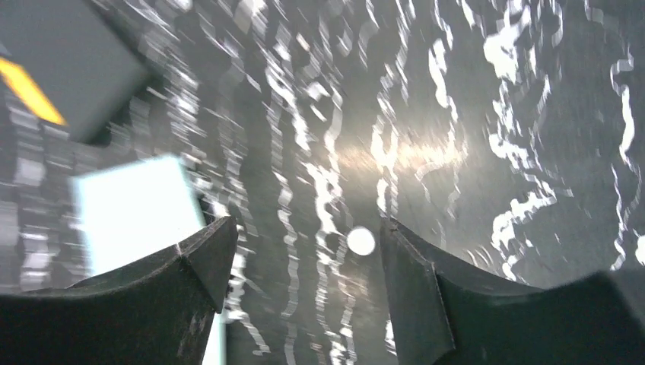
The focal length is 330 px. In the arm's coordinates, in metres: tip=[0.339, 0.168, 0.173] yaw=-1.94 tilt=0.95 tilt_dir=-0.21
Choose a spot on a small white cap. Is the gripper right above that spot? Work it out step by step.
Small white cap: at (360, 240)
Going straight down, the gripper lands at: (348, 214)
Error right in the picture ≈ 0.011 m
Error up in the picture ≈ -0.024 m
Picture right, in the arm's axes = (cos(yaw), sin(yaw)) = (cos(-1.94), sin(-1.94)) = (-0.361, -0.933)
Picture up, in the arm's axes = (-sin(yaw), cos(yaw)) = (0.933, -0.361)
Move = error right × picture right + error up × picture up = 0.011 × (-0.361, -0.933) + (-0.024) × (0.933, -0.361) = (-0.026, -0.002) m
Target = tip + move = (0.339, 0.168) + (-0.026, -0.002) = (0.313, 0.166) m
Distance to move = √((-0.026)² + (-0.002)²) = 0.026 m
Lined up (within 0.02 m)? 0.026 ≥ 0.02, so no
